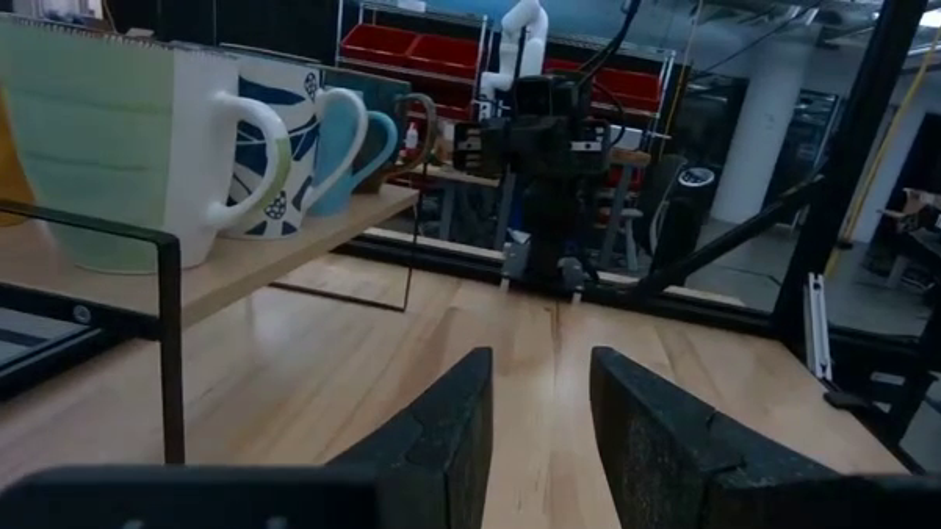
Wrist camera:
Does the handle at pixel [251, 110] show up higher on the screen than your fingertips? yes
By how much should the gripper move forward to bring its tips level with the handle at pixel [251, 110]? around 154 millimetres
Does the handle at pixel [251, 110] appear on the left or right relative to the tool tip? left
